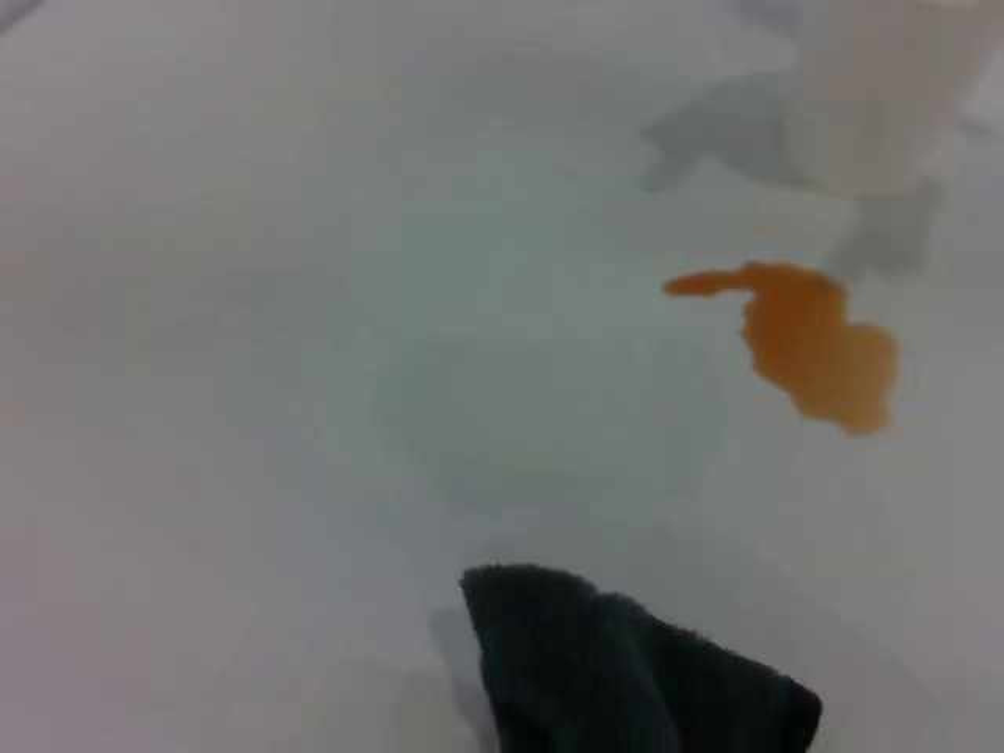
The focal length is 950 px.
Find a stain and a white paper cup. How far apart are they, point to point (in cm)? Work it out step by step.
Stain: pixel (835, 367), depth ≈ 29.3 cm
White paper cup: pixel (890, 69), depth ≈ 29.9 cm
Offset across the image ≈ 9.5 cm
Depth offset = 29.9 − 29.3 = 0.6 cm
Distance = √(offset across the image² + depth offset²) = √(9.5² + 0.6²) = 9.5 cm
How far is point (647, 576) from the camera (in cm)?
24.3
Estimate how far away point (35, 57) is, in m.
0.38
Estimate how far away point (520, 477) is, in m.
0.26
